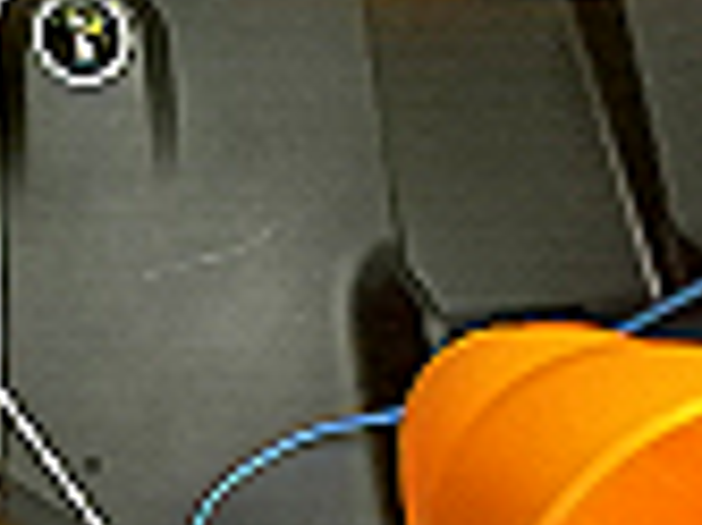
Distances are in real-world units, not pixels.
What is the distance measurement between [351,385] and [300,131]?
0.501ft

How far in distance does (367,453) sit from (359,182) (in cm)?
15.7

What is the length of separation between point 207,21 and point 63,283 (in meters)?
0.180

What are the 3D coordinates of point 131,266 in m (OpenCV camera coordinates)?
(-0.121, 0.002, 0.414)

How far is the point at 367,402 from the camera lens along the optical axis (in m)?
0.429

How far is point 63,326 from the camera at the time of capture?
15.67 inches

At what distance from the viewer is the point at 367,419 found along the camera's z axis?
42.1 cm

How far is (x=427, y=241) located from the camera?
0.498 meters

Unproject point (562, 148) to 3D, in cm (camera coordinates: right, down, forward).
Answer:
(14.6, -8.0, 54.6)

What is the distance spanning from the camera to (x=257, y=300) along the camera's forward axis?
428mm

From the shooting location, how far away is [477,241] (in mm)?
507

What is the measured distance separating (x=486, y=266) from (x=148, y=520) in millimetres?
257

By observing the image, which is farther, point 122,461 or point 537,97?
point 537,97

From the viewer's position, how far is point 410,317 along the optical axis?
447mm

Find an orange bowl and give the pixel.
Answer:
(689, 486)

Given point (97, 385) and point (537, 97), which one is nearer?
point (97, 385)

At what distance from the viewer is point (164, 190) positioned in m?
0.428

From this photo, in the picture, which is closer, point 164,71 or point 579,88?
point 164,71
